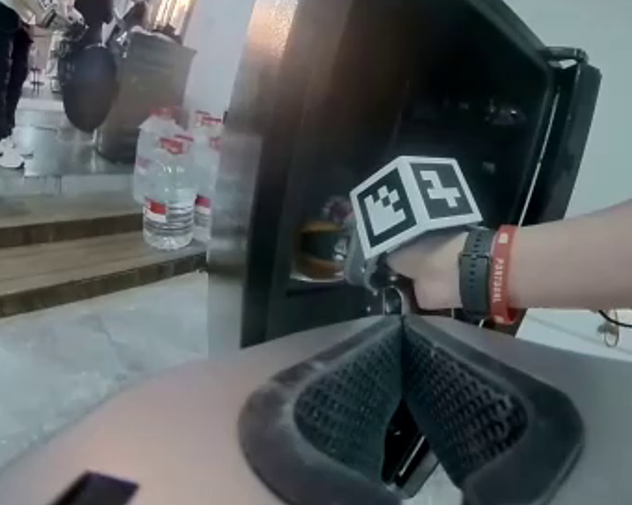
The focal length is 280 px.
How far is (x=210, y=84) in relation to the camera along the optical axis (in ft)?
7.185

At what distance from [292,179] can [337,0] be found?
13.1cm

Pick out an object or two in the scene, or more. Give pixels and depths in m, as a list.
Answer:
- fridge door [554, 166]: 0.290 m

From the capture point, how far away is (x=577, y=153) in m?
0.269

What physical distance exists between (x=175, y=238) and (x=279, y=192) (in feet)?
4.418

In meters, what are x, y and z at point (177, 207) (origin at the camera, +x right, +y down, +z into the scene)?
(-0.663, -0.191, 1.346)

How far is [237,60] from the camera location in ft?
6.276

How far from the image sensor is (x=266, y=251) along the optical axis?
0.230 meters

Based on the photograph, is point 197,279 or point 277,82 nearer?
point 277,82

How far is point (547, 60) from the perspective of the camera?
234 mm

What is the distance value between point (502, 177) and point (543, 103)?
131 mm

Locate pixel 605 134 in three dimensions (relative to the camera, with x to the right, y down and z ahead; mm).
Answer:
(1335, -493, 783)

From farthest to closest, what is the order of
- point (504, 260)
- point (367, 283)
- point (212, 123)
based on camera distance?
point (212, 123) > point (367, 283) > point (504, 260)

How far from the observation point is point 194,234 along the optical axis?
1.506m

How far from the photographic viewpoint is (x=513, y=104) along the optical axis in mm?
299

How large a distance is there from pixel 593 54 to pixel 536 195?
1.324m

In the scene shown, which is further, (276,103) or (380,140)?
(380,140)

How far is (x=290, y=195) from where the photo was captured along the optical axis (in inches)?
8.17
